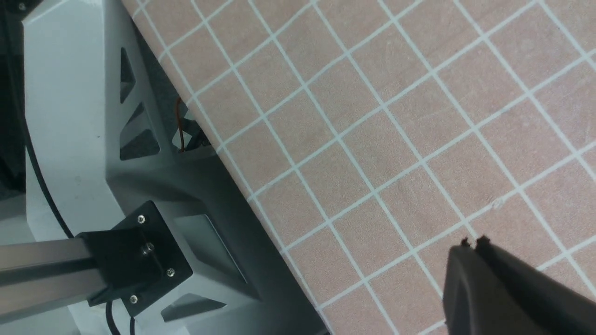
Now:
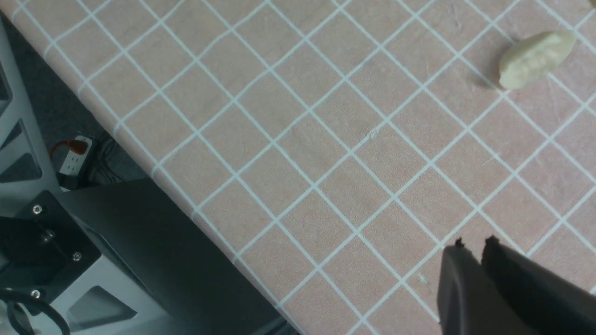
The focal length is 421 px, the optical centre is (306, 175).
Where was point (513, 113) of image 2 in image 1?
out of view
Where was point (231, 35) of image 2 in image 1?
[345, 61]
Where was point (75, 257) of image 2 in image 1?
[169, 273]
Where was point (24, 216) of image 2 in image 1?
[129, 224]
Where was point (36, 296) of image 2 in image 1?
[134, 301]
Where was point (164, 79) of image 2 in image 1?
[269, 104]
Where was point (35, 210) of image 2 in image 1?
[139, 220]
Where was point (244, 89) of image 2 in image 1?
[351, 126]
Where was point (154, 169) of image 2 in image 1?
[250, 198]
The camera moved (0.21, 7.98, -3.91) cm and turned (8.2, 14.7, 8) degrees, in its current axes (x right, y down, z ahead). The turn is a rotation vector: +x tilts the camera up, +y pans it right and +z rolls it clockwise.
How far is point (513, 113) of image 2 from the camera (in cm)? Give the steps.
Same point in image 1: out of view, so can't triangulate
Depth ~ 33.1 cm
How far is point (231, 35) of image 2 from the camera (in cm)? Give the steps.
Same point in image 1: (345, 61)
Lens distortion: small
Corrected for the turn = (345, 61) rotated by (-8.2, -14.7, -8) degrees = (225, 126)
Parallax in y = 126 - 35 = 91 px
Pixels from centre = 126 - 175 = -49 px
Depth = (focal length * move down - pixels from centre * move ahead) / parallax = (421 * 7.98 - (-49) * (-3.91)) / 91 = (3359.58 - 191.59) / 91 = 3167.99 / 91 = 34.8 cm
